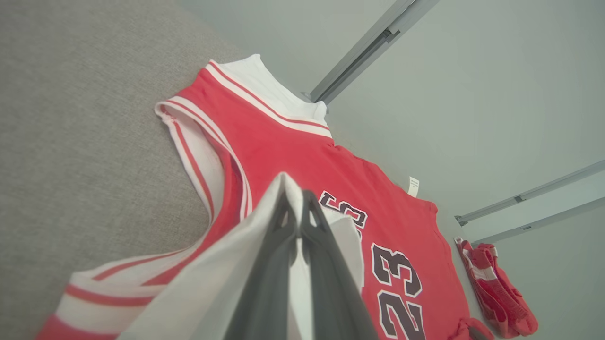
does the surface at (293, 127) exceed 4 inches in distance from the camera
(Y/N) Y
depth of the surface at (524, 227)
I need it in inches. 37.0 inches
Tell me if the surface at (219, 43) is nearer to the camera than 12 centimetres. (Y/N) N
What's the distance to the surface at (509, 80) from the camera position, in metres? 0.601 metres
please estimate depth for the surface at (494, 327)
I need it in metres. 0.353 metres
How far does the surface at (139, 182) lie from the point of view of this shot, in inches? 5.3 inches
